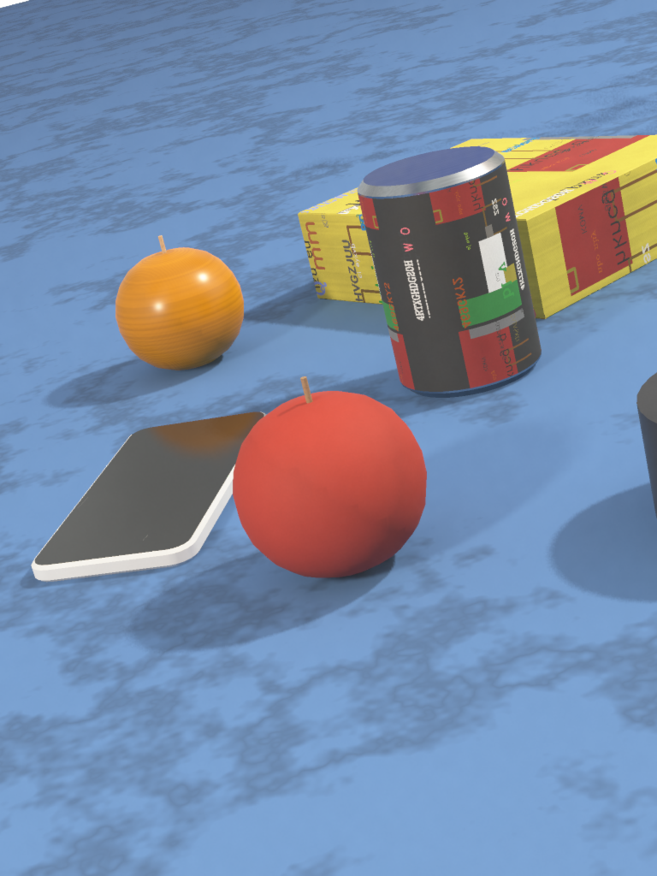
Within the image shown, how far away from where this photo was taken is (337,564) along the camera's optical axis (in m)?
0.61

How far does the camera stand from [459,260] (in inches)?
30.18

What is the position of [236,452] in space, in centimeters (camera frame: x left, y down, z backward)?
(4.4, 0.7, -77.1)

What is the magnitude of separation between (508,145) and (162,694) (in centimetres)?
57.3

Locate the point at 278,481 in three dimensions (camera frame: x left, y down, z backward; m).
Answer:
(0.019, 0.016, -0.601)

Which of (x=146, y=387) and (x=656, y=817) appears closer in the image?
(x=656, y=817)

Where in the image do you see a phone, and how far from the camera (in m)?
(150, 501), 0.737 m

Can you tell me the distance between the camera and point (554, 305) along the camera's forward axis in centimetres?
88.2

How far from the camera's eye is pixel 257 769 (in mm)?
517

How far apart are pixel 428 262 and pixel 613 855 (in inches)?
15.30

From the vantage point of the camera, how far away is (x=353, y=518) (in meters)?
0.60

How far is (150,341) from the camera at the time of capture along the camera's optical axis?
0.91 meters

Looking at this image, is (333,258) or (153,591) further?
(333,258)

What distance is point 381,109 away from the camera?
1.63 meters

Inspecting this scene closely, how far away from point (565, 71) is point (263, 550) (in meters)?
1.09

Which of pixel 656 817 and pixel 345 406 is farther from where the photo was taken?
pixel 345 406

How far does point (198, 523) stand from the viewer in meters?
0.70

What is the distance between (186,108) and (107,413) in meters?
1.14
